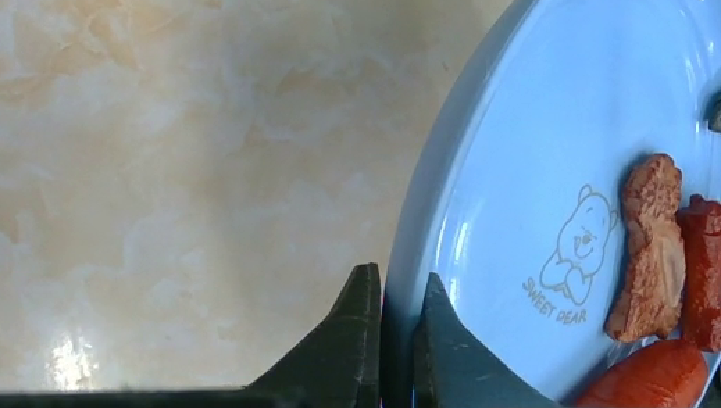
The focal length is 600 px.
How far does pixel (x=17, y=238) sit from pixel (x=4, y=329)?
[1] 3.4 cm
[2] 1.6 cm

[1] 3.4 cm

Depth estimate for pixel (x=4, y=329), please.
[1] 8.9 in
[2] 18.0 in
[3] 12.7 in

[1] 8.9 in

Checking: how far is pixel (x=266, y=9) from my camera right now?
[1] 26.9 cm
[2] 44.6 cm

[1] 26.9 cm

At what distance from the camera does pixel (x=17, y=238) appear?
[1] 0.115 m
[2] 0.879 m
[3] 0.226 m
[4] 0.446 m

[3] 0.226 m

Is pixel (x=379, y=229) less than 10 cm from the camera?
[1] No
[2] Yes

[1] No

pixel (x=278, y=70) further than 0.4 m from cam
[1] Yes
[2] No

[2] No

